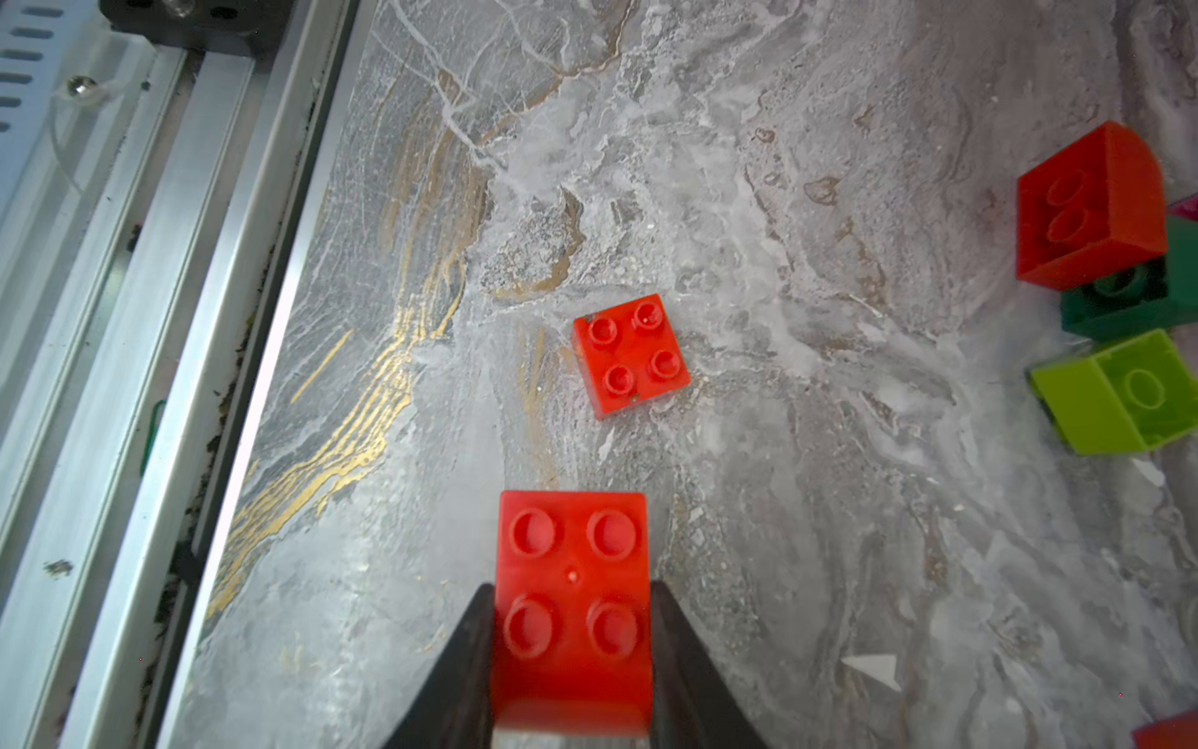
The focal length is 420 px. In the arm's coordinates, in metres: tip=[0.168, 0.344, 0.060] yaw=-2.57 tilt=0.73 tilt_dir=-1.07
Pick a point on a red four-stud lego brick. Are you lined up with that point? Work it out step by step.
Red four-stud lego brick: at (571, 584)
Spot straight below the gripper: (578, 608)
Error right in the picture ≈ -0.002 m
Error up in the picture ≈ 0.007 m
Picture right, in the arm's axes = (cos(yaw), sin(yaw)) = (cos(-2.57), sin(-2.57)) = (-0.841, -0.541)
Picture up, in the arm's axes = (-sin(yaw), cos(yaw)) = (0.541, -0.841)
Move = error right × picture right + error up × picture up = -0.002 × (-0.841, -0.541) + 0.007 × (0.541, -0.841) = (0.005, -0.005) m
Goal = tip + move = (0.168, 0.344) + (0.005, -0.005) = (0.173, 0.339) m
Distance to move = √(0.005² + (-0.005)²) = 0.007 m
Lined up (within 0.02 m)? 0.007 < 0.02, so yes
